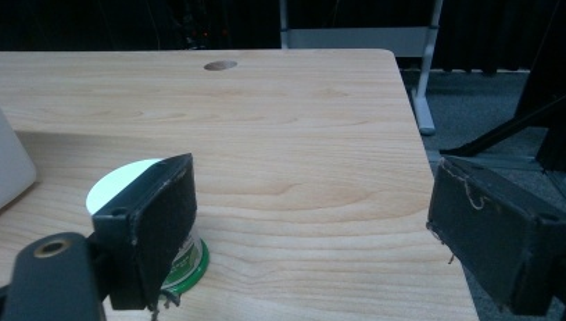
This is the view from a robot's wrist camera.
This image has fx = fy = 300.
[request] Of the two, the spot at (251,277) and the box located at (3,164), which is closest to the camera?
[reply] The spot at (251,277) is nearer.
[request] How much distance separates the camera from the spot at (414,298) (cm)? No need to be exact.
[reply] Roughly 14 cm from the viewpoint.
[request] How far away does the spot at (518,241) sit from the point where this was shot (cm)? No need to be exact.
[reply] The spot at (518,241) sits about 6 cm away.
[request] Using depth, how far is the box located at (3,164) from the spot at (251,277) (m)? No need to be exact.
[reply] About 0.19 m.
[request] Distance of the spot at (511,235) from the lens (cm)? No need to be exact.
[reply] I'd estimate 7 cm.
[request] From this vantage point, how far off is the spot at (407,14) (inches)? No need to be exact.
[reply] Looks like 66 in.
